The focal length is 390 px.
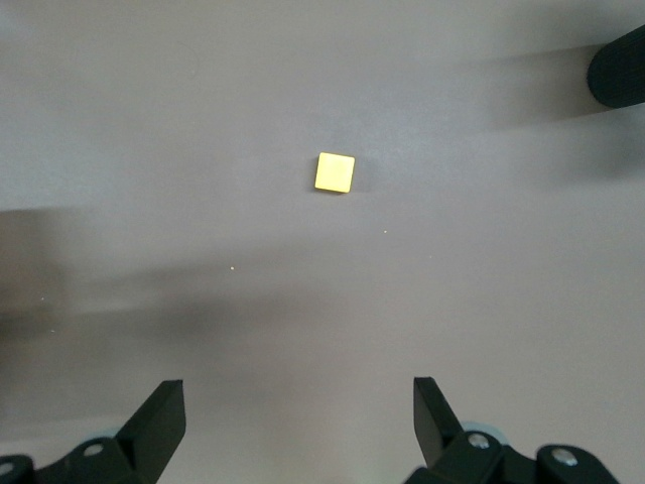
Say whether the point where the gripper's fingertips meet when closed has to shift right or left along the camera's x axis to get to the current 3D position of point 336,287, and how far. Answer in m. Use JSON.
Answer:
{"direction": "right", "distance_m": 0.028}

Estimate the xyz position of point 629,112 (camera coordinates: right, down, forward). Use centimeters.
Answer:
(45.2, -19.5, 57.4)

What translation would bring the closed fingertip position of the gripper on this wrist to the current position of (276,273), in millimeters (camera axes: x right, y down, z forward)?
(-65, -12, 451)

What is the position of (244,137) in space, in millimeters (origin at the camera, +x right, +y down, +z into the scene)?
(-121, -159, 585)

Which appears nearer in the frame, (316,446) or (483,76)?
(483,76)

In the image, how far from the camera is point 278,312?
0.62m

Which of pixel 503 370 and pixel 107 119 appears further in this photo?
pixel 503 370

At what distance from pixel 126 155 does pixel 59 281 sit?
0.762 ft

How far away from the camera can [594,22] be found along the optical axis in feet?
1.83

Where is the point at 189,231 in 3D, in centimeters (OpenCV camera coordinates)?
(-21.0, -1.9, 60.6)

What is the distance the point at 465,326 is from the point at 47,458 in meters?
0.74

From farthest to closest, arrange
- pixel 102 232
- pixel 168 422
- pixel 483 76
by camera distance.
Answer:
pixel 102 232, pixel 483 76, pixel 168 422

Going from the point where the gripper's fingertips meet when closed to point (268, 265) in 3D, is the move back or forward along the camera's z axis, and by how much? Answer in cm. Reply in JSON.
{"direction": "forward", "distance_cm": 44.9}

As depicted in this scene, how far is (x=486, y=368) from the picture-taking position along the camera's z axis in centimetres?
63.6

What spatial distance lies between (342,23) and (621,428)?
791 millimetres

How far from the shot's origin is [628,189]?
1.939 ft

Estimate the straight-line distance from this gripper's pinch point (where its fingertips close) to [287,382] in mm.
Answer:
510

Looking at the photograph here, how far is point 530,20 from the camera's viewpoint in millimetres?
557

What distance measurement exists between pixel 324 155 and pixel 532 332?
1.435 ft

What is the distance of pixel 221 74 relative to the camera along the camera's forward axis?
0.57 m

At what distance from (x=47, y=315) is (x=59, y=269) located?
0.08m

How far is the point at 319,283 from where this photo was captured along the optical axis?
61.7 centimetres

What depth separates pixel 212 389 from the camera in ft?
2.11

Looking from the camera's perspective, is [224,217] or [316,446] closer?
[224,217]

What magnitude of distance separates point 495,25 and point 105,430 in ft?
2.92

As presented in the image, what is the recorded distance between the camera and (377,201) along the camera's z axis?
23.52 inches

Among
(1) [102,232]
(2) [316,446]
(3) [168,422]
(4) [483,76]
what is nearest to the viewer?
(3) [168,422]
